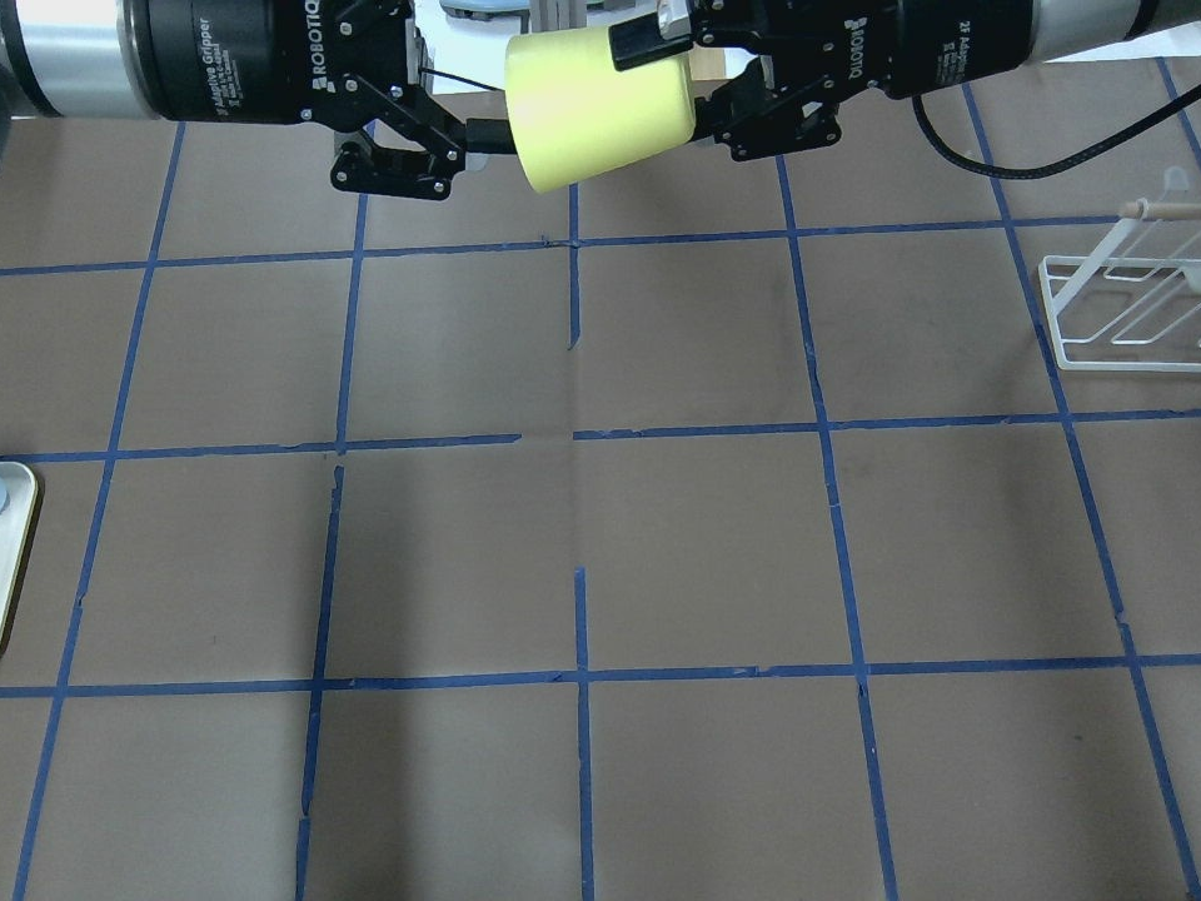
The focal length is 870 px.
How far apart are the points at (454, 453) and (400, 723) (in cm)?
26.3
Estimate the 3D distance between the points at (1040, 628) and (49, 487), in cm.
96.6
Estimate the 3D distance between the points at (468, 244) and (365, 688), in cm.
49.5
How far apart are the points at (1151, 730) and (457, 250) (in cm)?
80.9
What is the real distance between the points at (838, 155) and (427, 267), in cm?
49.1
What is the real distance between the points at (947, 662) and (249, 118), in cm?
70.2
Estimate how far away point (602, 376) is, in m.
0.910
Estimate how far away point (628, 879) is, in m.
0.714
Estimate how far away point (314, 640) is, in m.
0.811
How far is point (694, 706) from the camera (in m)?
0.770
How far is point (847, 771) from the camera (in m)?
0.741
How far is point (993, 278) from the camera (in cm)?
93.6
